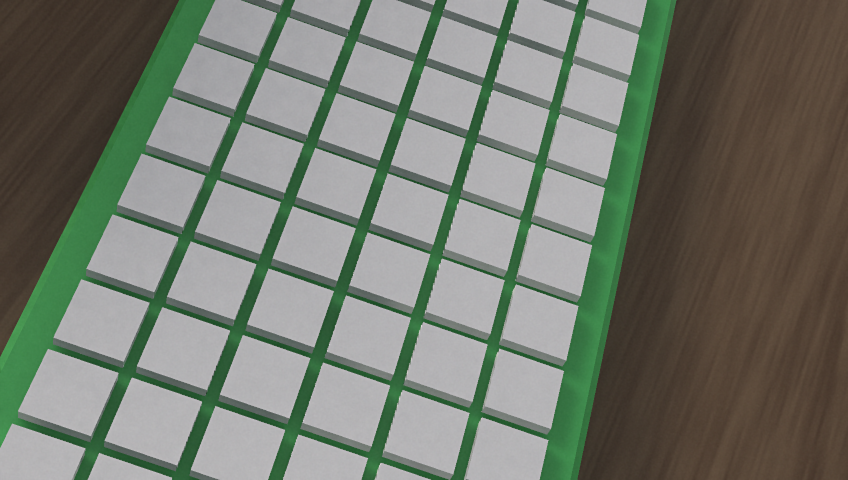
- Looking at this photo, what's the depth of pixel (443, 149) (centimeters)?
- Roughly 37.0 centimeters
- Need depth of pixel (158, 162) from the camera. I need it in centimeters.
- Roughly 34.8 centimeters
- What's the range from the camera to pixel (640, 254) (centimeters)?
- Roughly 38.8 centimeters
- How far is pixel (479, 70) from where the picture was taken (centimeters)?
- Roughly 38.8 centimeters
